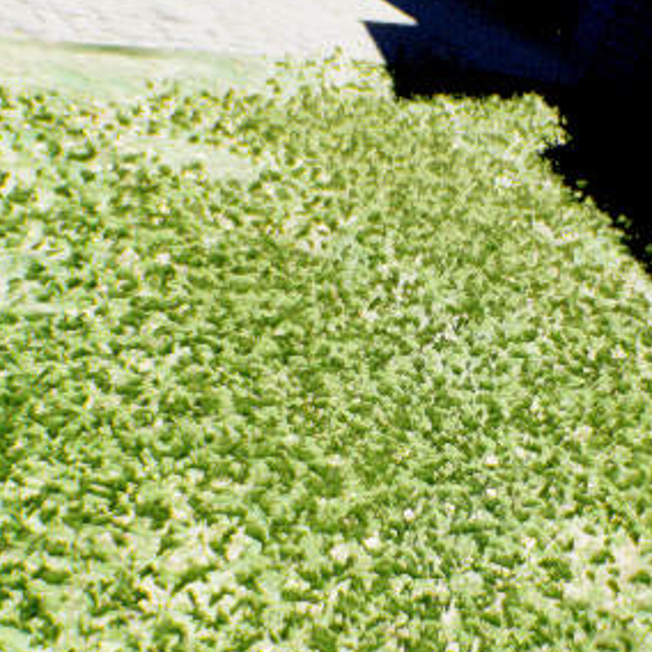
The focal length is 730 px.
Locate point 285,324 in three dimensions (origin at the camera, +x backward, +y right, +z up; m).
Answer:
(-5.56, -0.26, 0.00)

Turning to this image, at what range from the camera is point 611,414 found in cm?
530

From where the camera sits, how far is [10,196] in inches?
251

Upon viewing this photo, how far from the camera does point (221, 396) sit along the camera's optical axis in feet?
16.1

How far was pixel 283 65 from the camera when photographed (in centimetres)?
1048

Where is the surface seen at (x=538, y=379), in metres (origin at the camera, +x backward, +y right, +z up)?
(-5.60, 1.69, -0.43)

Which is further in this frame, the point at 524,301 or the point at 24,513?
the point at 524,301

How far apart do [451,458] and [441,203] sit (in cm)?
371

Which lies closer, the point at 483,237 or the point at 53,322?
the point at 53,322

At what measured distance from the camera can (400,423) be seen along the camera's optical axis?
499 cm

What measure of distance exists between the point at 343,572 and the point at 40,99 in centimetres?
595

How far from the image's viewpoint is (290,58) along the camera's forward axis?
10.8m

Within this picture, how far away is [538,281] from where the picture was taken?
6790 millimetres

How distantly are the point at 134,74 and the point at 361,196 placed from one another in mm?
3510

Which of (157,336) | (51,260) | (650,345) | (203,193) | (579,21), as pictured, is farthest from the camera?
(579,21)

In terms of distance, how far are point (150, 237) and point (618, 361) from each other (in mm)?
4011

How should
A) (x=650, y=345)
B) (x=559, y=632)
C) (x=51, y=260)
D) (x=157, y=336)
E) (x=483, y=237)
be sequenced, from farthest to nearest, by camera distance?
(x=483, y=237), (x=650, y=345), (x=51, y=260), (x=157, y=336), (x=559, y=632)

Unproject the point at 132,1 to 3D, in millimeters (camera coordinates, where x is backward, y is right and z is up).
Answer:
(-11279, -2639, 4601)

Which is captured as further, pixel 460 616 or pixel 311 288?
pixel 311 288

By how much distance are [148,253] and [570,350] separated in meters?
3.51

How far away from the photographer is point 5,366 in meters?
4.96

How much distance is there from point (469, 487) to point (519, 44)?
1387 centimetres

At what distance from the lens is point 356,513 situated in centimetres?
437
